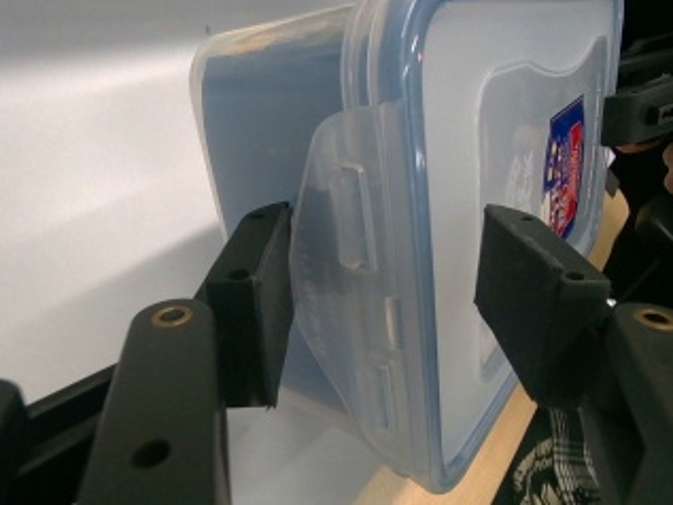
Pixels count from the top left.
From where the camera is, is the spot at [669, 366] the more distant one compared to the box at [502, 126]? No
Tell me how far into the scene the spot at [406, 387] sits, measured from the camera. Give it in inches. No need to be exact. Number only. 4
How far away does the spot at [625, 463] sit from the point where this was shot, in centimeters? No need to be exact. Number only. 7
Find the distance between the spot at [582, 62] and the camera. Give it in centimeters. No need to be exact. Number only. 20
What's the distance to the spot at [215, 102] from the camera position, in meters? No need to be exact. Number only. 0.13
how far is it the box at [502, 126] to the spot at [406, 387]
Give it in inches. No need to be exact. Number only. 4
